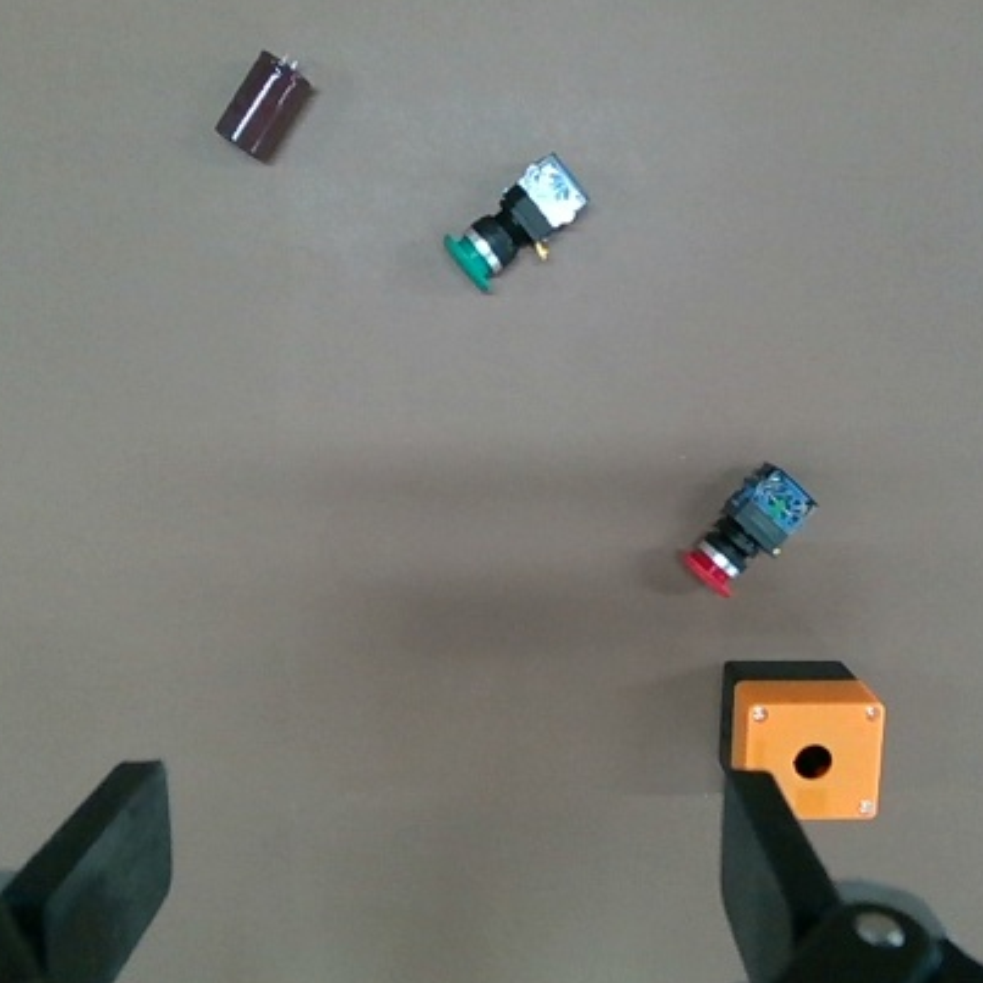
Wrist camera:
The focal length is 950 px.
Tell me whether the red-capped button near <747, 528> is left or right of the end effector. right
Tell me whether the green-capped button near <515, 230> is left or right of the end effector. right
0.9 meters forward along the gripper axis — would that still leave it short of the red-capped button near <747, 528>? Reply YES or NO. NO
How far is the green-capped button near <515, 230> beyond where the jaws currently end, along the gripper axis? about 37.3 centimeters
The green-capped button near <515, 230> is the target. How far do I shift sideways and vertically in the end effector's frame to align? 1.4 centimeters to the right and 13.6 centimeters up
